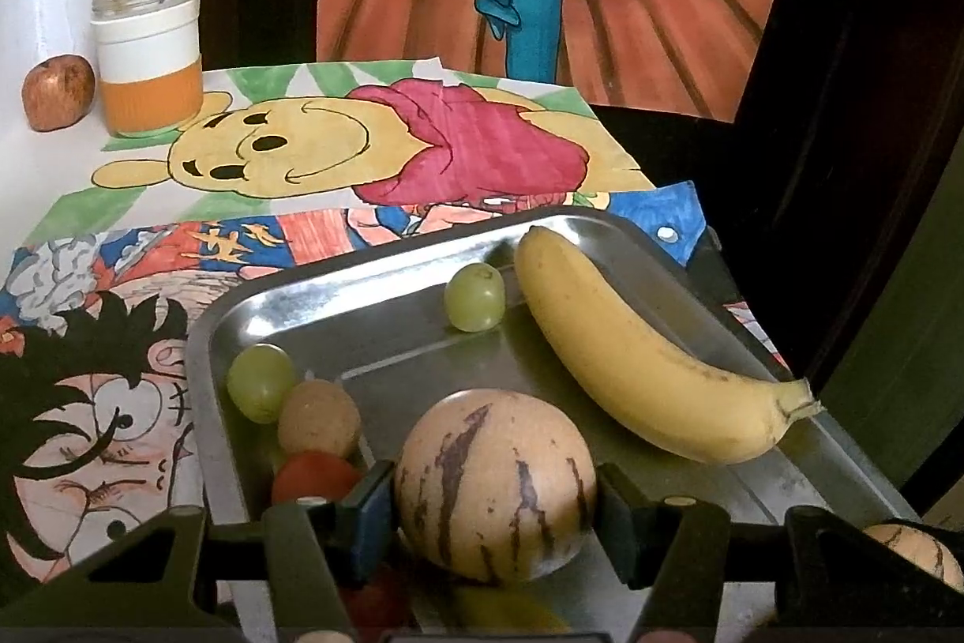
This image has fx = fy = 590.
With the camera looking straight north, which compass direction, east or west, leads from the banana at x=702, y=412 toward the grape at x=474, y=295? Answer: West.
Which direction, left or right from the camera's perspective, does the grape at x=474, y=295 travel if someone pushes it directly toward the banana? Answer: Right.
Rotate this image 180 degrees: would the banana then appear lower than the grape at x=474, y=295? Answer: No.
